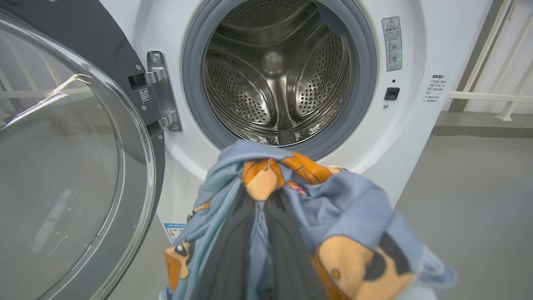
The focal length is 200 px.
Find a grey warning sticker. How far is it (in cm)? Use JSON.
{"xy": [391, 22], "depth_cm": 28.6}
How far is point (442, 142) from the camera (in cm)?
105.0
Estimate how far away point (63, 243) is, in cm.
21.4
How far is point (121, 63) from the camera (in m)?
0.242
